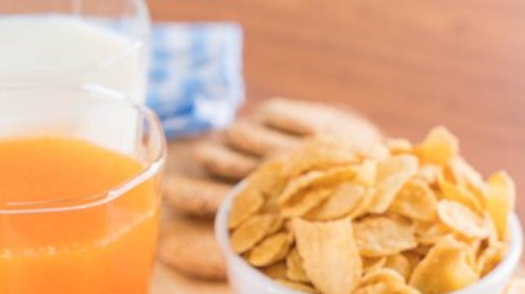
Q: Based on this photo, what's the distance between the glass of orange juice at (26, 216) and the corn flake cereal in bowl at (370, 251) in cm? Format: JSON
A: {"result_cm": 11.5}
